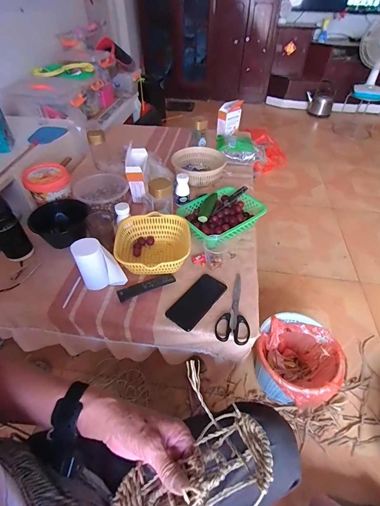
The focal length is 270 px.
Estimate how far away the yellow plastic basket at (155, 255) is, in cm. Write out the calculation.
Opposite edges: (113, 245), (191, 244)
Actual span across the view ≈ 21.7 cm
Span in the image = √((191 − 113)² + (245 − 244)²) = 78 px
Depth = focal length × actual span / span in the image = 270 × 21.7 / 78 = 75.1 cm
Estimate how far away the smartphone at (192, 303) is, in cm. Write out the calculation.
Opposite edges: (216, 279), (176, 325)
Actual span across the view ≈ 15.1 cm
Span in the image = √((216 − 176)² + (325 − 279)²) = 61 px
Depth = focal length × actual span / span in the image = 270 × 15.1 / 61 = 66.8 cm
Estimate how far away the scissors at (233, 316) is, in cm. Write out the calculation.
Opposite edges: (236, 274), (248, 341)
Actual span across the view ≈ 16.5 cm
Span in the image = √((248 − 236)² + (341 − 274)²) = 68 px
Depth = focal length × actual span / span in the image = 270 × 16.5 / 68 = 65.5 cm
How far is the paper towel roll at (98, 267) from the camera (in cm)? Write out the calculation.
Opposite edges: (84, 237), (107, 286)
Actual span across the view ≈ 13.0 cm
Span in the image = √((107 − 84)² + (286 − 237)²) = 54 px
Depth = focal length × actual span / span in the image = 270 × 13.0 / 54 = 65.0 cm
